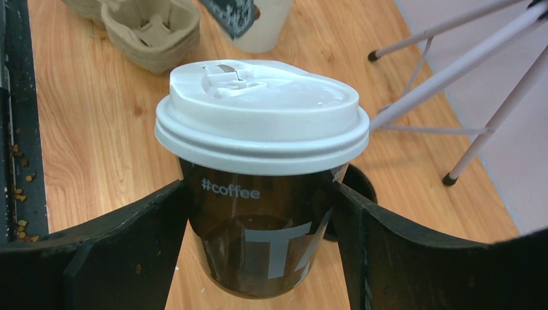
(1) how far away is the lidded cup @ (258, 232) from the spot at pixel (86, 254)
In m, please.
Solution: 0.061 meters
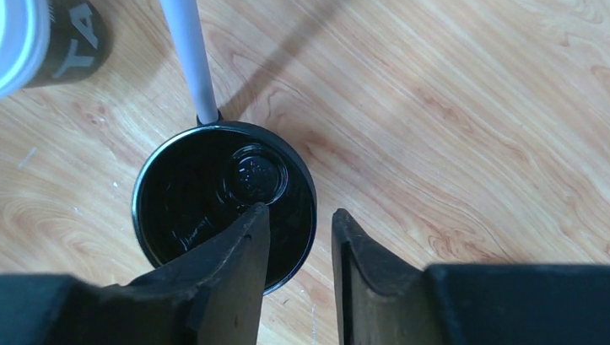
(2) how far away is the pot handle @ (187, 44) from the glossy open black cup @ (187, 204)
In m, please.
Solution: 0.095 meters
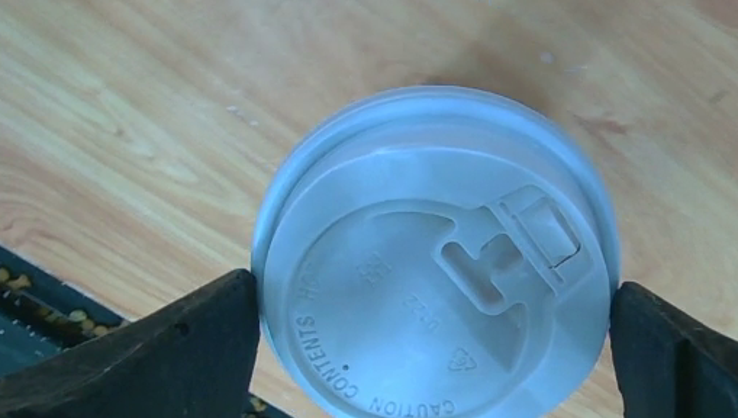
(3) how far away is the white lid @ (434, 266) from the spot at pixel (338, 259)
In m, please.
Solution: 0.021 meters
